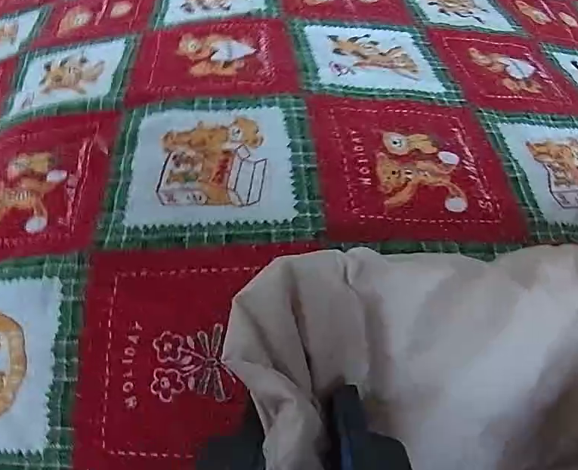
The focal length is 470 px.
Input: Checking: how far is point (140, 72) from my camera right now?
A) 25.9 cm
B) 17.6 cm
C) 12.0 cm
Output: A
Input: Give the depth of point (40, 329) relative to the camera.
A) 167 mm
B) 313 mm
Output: A
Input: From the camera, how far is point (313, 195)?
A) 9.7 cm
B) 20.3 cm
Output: B
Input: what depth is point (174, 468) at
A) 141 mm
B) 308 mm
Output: A
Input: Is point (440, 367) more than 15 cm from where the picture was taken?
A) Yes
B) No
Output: B
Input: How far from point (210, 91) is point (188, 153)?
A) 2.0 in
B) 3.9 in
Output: A
